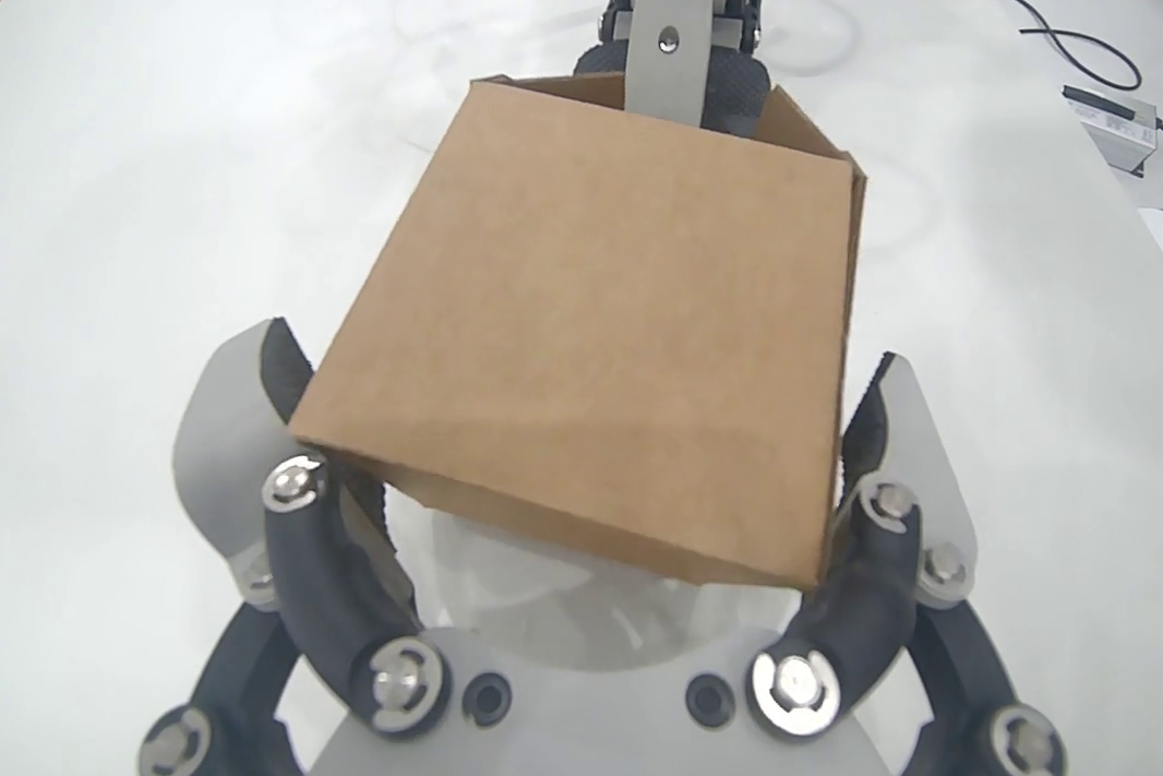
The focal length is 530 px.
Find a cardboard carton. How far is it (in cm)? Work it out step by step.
Pixel: (591, 341)
Edge pixels: (357, 298), (843, 346)
Size in the image = √((843 − 357)² + (346 − 298)²) = 488 px
Physical size ≈ 8.5 cm
Distance = focal length × physical size ÷ size in the image = 530 × 8.5 ÷ 488 = 9.2 cm
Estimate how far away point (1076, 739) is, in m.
0.121
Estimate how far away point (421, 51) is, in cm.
24.5
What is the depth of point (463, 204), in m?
0.100
